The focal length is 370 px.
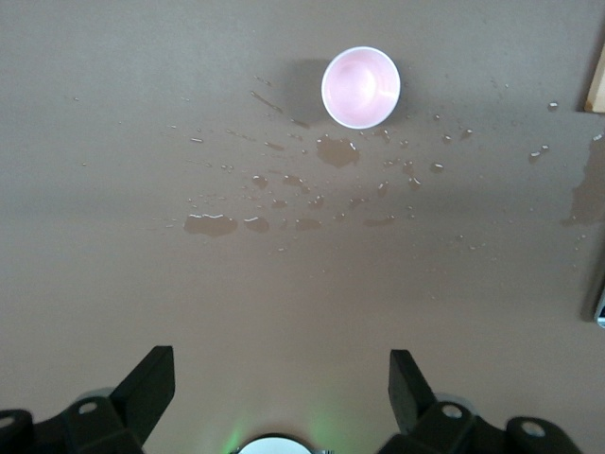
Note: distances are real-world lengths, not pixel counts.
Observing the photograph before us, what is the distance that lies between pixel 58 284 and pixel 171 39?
0.39 metres

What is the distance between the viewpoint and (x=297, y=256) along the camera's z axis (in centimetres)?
52.6

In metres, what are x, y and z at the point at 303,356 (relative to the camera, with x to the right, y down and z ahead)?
(-0.003, 0.203, 0.594)

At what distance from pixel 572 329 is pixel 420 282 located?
10.47 inches

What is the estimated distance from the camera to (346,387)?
0.62m

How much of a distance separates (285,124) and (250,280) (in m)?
0.23

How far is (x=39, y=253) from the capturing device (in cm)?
52.5

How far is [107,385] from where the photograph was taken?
2.037 feet

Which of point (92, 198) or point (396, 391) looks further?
point (92, 198)

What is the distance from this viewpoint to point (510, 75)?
431 mm

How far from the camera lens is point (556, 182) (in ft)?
1.58

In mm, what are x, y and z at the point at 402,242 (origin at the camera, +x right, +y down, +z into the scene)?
(136, 16, 516)

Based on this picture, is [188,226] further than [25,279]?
No

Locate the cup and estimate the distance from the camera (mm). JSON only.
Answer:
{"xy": [359, 86], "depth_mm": 433}

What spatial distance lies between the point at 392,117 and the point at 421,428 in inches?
16.20

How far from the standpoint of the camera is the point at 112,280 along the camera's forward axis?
0.54 metres

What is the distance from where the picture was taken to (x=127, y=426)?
0.380 ft

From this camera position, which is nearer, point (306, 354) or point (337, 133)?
point (337, 133)
